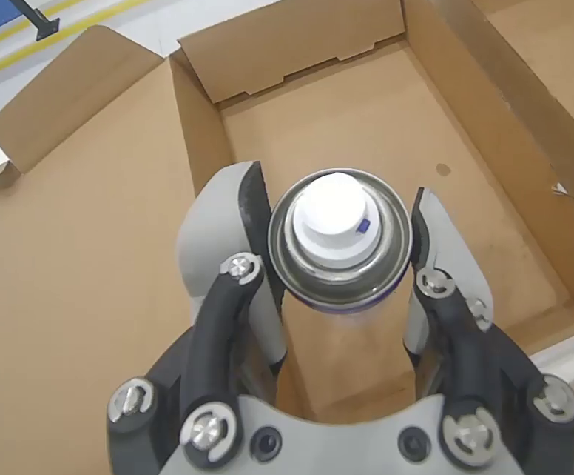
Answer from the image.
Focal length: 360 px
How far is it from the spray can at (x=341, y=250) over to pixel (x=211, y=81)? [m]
0.278m

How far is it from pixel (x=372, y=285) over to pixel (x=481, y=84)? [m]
0.203m

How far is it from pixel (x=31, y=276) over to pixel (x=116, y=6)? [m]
2.126m

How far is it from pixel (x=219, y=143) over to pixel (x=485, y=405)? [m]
0.297m

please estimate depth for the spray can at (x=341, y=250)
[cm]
10.6cm

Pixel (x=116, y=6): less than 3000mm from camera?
yes

